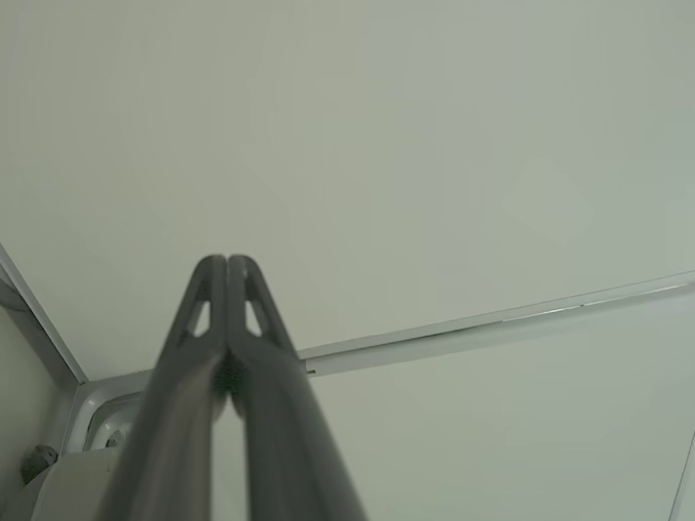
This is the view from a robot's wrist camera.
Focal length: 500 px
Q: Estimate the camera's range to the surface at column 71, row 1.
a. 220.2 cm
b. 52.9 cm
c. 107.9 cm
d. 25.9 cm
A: b.
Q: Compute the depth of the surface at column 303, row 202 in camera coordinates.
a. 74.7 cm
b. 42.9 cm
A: a.
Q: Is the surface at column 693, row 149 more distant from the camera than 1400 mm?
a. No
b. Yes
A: a.
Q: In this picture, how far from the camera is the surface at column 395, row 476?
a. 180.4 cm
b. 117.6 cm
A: b.
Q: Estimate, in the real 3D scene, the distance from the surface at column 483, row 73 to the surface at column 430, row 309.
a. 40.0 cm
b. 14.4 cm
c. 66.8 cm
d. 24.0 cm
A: a.
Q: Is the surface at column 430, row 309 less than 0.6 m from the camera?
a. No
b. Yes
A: a.
